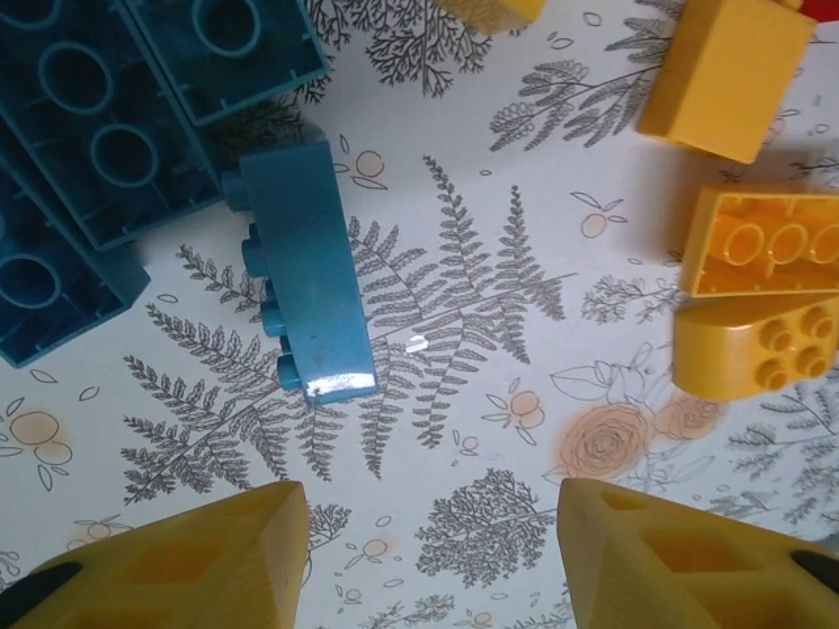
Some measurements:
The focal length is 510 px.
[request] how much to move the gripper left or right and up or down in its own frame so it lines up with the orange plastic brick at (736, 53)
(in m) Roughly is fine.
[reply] In the gripper's frame, pointing the fingers straight at the orange plastic brick at (736, 53) calls for a shift of 0.08 metres right and 0.08 metres up.
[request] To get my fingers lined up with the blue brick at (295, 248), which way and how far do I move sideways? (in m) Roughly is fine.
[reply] In the left-right direction, the blue brick at (295, 248) is displaced from the claw by 0.03 metres left.
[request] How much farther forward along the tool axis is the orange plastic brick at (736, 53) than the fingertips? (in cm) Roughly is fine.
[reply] To be level with the orange plastic brick at (736, 53), the gripper must still advance 8 centimetres.
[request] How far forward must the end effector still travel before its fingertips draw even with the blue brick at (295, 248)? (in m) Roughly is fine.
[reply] The remaining forward travel before the fingers are even with the blue brick at (295, 248) is 0.04 metres.
